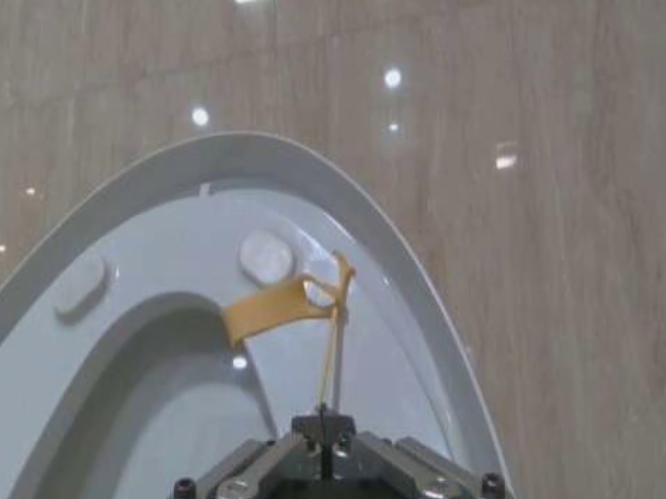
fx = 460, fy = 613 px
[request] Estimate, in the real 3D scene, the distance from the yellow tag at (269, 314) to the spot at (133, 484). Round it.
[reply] 11 cm.
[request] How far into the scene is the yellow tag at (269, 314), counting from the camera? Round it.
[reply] 24 cm.
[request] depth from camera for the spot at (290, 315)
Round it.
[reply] 23 cm.
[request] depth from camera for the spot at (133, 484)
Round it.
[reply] 26 cm.
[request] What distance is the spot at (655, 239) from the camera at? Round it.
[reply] 47 cm.
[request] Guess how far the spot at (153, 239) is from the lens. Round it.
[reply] 29 cm.
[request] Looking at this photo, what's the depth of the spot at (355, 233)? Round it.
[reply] 27 cm.
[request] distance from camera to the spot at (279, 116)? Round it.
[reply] 59 cm.
